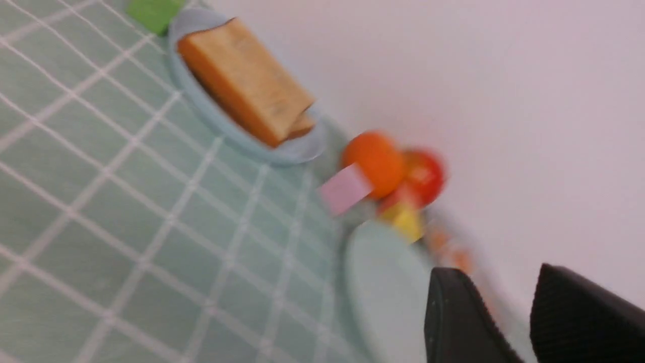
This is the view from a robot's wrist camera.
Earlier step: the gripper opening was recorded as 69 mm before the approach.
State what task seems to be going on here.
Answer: The gripper seems to be moving over a tabletop of food-like items, perhaps to pick one up or arrange them, though nothing is clearly being held yet.
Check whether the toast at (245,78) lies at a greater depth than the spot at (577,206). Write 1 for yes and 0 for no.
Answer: 0
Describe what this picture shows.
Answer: A blurry, tilted view shows a green surface with a pale grid, a bread-like item on a plate, a group of orange, red, pink and yellow objects, an empty-looking pale plate, and dark gripper tips at the lower right.
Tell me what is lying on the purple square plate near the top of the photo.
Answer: The plate near the top isn't purple and square but pale blue-grey and rounded, and it holds something that looks like a slice of bread.
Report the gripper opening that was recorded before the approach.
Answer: 69 mm
